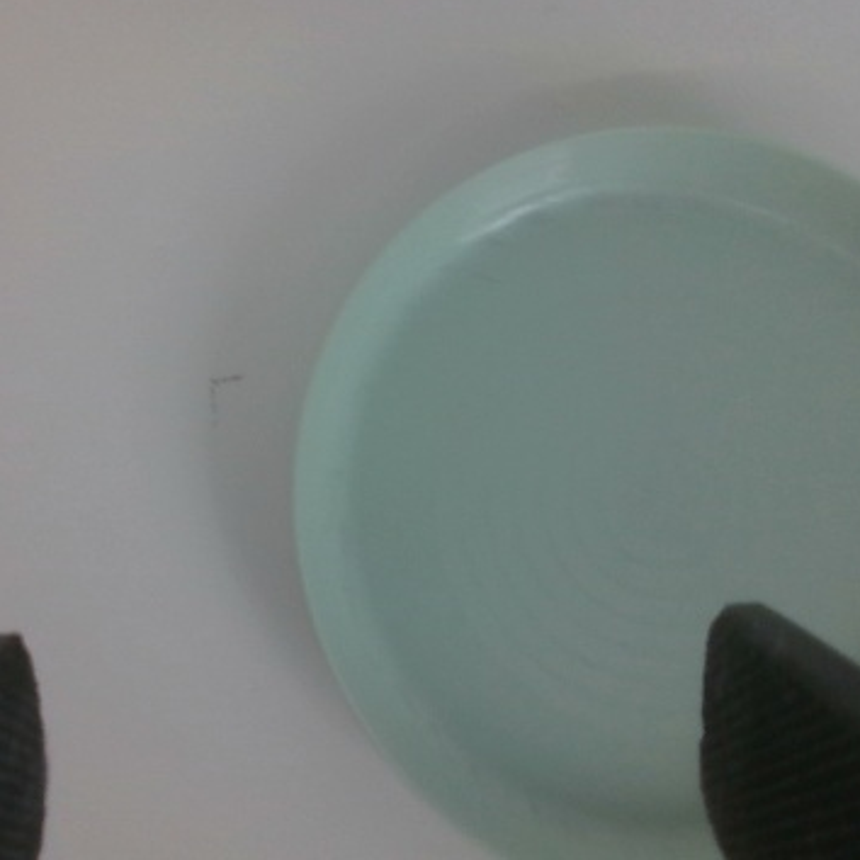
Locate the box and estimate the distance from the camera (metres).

not in the image

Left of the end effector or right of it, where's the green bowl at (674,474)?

right

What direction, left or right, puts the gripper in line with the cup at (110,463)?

no cup in this image

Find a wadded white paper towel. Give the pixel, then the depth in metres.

not in this picture

